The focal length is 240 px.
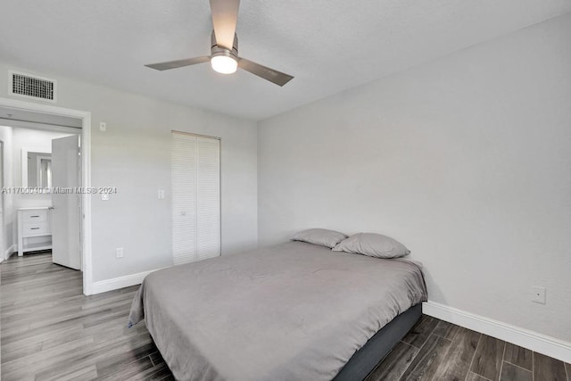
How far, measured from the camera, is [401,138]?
8.21ft

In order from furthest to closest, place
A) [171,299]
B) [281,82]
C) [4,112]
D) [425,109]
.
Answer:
1. [4,112]
2. [425,109]
3. [281,82]
4. [171,299]

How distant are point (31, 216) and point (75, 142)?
2.03m

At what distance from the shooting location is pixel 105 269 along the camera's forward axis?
289 cm

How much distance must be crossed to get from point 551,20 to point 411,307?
2438mm

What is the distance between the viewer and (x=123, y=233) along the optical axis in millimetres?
3018

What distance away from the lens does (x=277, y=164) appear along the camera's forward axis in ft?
13.1

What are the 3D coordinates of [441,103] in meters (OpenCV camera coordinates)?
(1.48, -0.83, 2.25)

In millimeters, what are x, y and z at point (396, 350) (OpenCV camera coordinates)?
(854, 1228, 1817)

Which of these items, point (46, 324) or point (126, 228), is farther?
point (126, 228)

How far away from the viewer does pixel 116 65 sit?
7.70 feet

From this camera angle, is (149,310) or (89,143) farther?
(89,143)

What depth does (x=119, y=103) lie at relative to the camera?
297 centimetres

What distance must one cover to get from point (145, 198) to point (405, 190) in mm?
3231

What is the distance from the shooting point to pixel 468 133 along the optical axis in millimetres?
2096

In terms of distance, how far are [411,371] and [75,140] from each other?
5.03 m

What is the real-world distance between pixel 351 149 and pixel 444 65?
1.19m

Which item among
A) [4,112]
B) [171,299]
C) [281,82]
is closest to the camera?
[171,299]

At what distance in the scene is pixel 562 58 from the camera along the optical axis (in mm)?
1703

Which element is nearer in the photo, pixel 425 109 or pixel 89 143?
pixel 425 109

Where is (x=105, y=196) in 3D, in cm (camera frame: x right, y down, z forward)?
(-220, 8, 289)

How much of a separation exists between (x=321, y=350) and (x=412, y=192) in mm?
1882

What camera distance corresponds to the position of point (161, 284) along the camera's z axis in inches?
69.8
